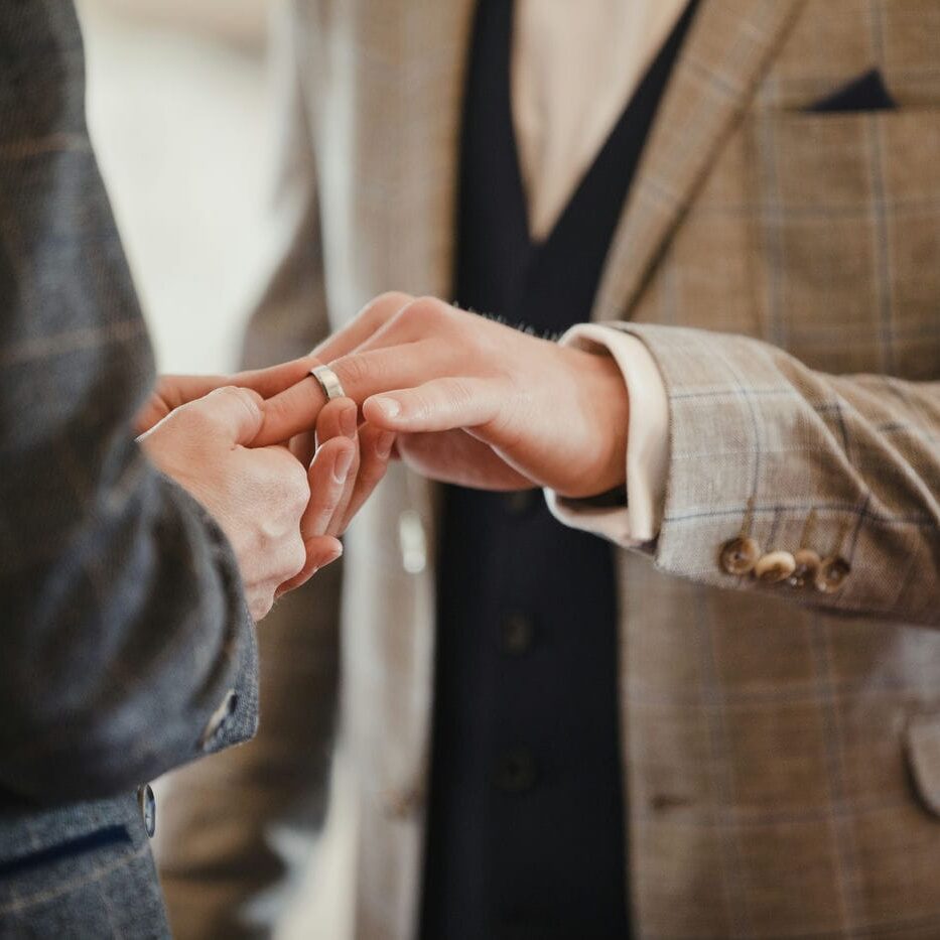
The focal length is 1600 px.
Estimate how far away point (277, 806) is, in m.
1.01
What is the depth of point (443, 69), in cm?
95.7
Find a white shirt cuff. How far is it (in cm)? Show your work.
Location: (638, 444)
Endpoints: (628, 333), (628, 547)
Size in the image = 547 − 333 = 214 px
Real size ≈ 9.8 cm
Distance = focal length × real size / size in the image = 1600 × 9.8 / 214 = 73.3 cm
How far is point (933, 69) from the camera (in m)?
0.85
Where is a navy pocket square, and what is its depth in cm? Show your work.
Location: (857, 96)
Endpoints: (806, 109), (887, 90)
Size in the image = √((887 − 806)² + (109 − 90)²) = 83 px
Real size ≈ 4.4 cm
Distance = focal length × real size / size in the image = 1600 × 4.4 / 83 = 84.8 cm
